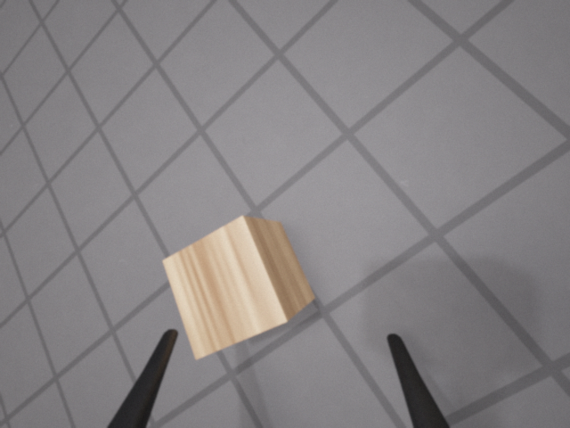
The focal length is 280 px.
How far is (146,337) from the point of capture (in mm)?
156

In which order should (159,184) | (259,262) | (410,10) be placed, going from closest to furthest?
(259,262), (410,10), (159,184)

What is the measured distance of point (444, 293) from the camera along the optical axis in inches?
4.32

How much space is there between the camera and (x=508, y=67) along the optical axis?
109 millimetres

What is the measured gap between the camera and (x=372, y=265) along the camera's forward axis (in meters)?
0.12

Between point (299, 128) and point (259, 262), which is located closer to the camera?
point (259, 262)

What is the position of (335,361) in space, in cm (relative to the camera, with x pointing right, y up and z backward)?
(2.2, -6.4, -12.1)

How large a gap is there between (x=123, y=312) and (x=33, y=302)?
81mm

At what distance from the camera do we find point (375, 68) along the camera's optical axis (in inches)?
4.96

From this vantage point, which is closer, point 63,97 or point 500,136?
point 500,136

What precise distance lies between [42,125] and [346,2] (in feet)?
0.72

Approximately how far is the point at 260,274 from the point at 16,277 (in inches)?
8.30

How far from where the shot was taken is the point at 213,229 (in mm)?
148

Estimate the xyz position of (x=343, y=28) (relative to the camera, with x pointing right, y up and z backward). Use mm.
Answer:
(28, 87, -133)

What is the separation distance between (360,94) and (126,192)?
0.14 metres

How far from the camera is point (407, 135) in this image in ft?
0.39

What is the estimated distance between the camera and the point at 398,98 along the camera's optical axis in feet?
0.40
